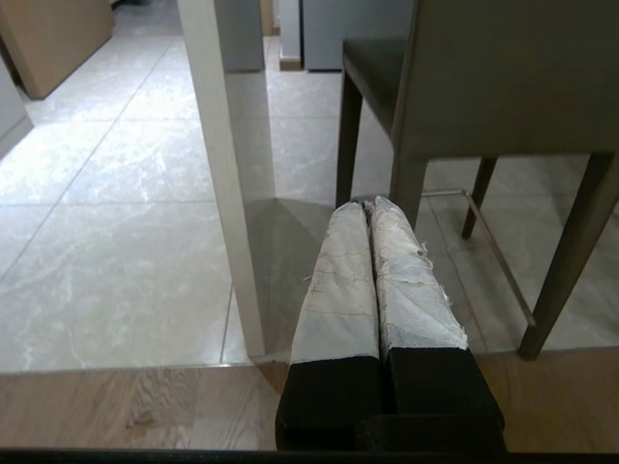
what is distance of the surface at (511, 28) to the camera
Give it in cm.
~43.5 centimetres

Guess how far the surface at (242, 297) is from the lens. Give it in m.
~0.770 metres

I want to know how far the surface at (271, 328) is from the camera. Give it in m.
~0.951 metres

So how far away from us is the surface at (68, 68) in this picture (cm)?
~207.3 centimetres

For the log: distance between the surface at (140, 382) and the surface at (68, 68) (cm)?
~184.3 centimetres

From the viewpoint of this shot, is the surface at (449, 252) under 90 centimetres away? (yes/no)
no

